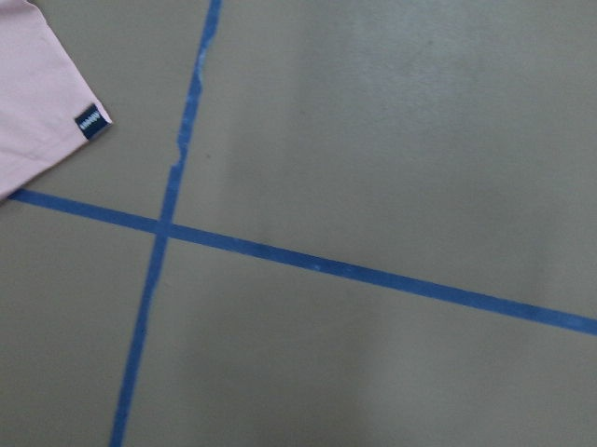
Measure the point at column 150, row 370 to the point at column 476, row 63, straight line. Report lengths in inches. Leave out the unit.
12.2

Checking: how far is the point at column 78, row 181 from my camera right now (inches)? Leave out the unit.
12.5

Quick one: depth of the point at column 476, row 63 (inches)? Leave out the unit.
11.5

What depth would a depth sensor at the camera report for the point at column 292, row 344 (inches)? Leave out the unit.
11.6

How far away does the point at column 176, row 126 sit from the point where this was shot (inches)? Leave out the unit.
12.3

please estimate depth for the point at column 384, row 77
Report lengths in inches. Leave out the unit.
11.7

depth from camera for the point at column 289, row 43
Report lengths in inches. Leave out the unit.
12.0

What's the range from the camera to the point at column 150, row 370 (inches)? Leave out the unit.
12.0

